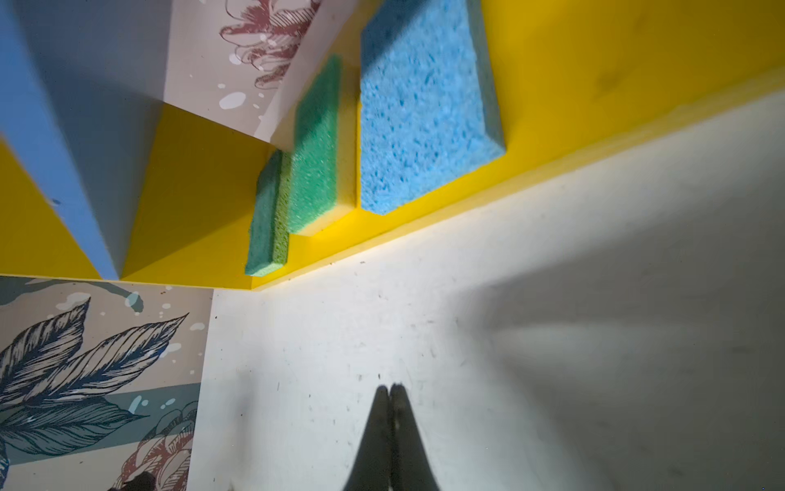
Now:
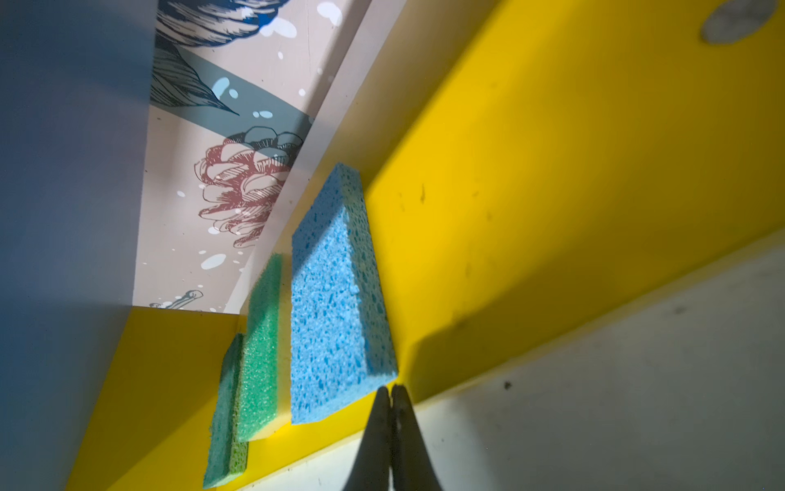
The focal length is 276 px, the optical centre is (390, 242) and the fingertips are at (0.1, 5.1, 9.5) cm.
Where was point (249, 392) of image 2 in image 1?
[300, 190]
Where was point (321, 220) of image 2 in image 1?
out of view
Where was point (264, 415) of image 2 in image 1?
[323, 203]
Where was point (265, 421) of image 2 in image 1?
[325, 208]
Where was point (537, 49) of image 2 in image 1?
out of view
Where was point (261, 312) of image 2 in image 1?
[314, 117]
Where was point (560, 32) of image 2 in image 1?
out of view
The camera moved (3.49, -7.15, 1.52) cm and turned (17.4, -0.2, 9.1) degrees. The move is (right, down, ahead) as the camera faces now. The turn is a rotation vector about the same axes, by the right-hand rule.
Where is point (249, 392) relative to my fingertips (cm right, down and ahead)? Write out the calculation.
Match in image 1: (300, 190)
Lens distortion: small, but non-square pixels can throw off triangulation
Estimated depth ≈ 20.0 cm
Right of the camera ≈ -10.2 cm
Down from the camera ≈ 10.1 cm
From the fingertips = (right, down, depth) − fingertips = (-10.2, 10.1, 20.0) − (0.1, 5.1, 9.5) = (-10.3, 5.0, 10.5) cm
Between the fingers? no
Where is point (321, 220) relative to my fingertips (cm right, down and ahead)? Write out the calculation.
Match in image 1: out of view, so can't triangulate
Estimated depth ≈ 15.6 cm
Right of the camera = (x − centre x) × depth / focal length = (321 − 390) × 15.6 / 276 = -3.9 cm
Down from the camera = (y − centre y) × depth / focal length = (220 − 242) × 15.6 / 276 = -1.2 cm
From the fingertips = (right, down, depth) − fingertips = (-3.9, -1.2, 15.6) − (0.1, 5.1, 9.5) = (-4.0, -6.3, 6.1) cm
Between the fingers? no
